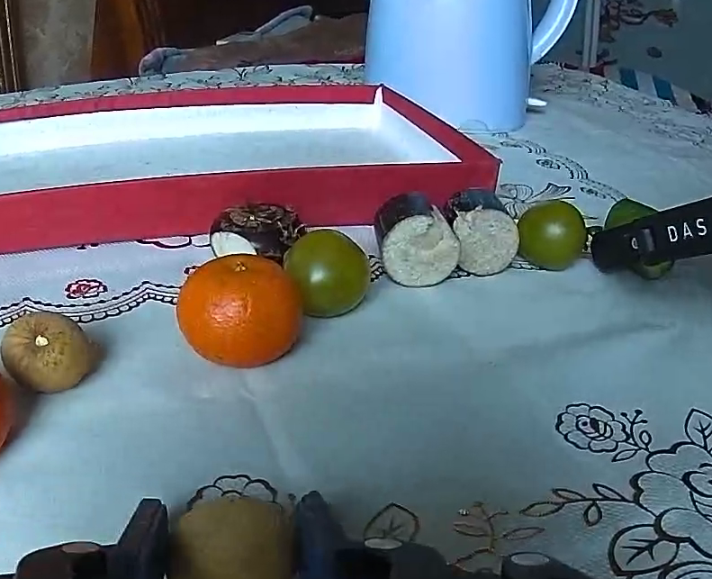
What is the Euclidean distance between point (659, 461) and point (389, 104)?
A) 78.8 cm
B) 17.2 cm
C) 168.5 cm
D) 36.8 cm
D
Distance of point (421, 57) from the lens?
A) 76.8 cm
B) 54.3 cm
B
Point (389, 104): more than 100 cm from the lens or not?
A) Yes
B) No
B
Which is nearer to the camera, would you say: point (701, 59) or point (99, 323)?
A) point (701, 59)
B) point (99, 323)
B
